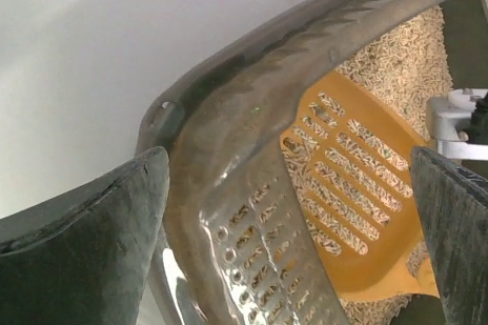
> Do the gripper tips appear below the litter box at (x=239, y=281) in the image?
No.
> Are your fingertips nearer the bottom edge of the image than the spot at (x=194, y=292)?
No.
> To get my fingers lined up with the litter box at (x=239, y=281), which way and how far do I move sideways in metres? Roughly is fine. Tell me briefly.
Estimate: 0.02 m left.
